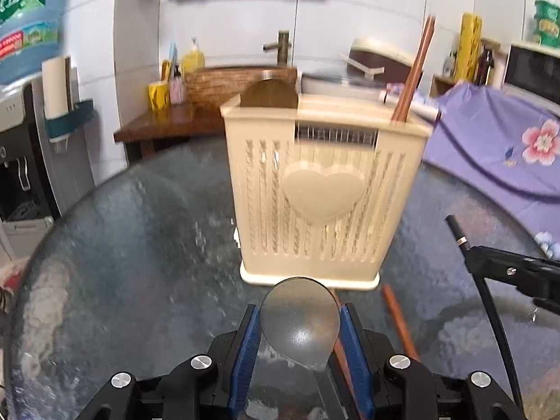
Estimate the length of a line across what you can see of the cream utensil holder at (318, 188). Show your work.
Real span ≈ 12.6 cm
Edge pixels: (233, 186), (407, 196)
Span in the image = √((407 − 233)² + (196 − 186)²) = 174 px
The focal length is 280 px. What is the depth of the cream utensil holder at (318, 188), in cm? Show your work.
Depth = focal length × real span ÷ span in the image = 280 × 12.6 ÷ 174 = 20.3 cm
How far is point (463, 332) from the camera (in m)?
0.218
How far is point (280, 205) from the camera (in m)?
0.199
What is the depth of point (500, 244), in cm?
33.6
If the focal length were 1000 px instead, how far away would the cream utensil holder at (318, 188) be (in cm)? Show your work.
Depth = focal length × real span ÷ span in the image = 1000 × 12.6 ÷ 174 = 72.4 cm
